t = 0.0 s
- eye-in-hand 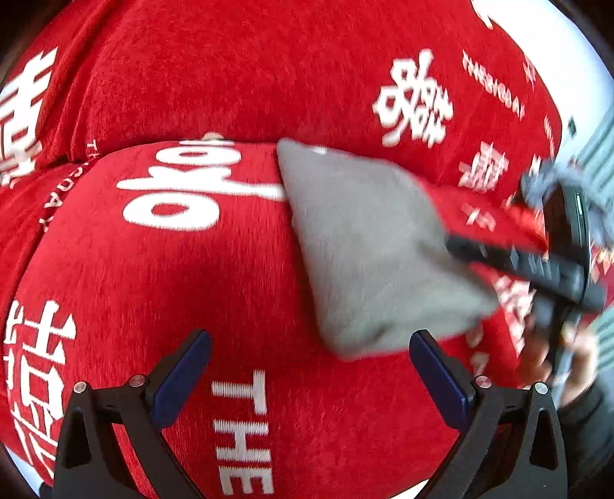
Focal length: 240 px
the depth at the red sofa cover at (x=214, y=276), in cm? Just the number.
19.3
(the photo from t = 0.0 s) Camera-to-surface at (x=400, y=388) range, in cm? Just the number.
17.9
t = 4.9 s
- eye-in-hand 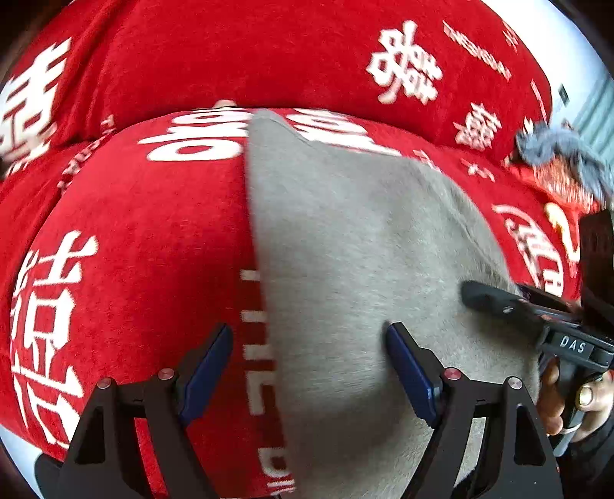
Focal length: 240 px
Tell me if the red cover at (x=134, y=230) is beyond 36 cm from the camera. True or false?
false
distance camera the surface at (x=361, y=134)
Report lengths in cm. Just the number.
35.5
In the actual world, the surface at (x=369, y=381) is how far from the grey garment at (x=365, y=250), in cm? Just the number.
7.9
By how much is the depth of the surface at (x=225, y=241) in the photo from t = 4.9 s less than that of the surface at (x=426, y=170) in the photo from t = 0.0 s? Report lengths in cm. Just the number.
29.6
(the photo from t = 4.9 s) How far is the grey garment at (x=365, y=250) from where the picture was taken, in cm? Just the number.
14.7
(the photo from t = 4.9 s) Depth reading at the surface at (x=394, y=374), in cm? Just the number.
10.5
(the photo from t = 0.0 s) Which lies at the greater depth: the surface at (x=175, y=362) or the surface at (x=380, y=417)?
surface at (x=380, y=417)
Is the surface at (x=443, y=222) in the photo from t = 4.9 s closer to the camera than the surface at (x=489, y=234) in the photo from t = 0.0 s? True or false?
true
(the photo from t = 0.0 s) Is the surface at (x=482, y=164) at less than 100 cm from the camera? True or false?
true
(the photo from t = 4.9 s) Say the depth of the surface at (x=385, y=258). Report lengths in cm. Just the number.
14.6
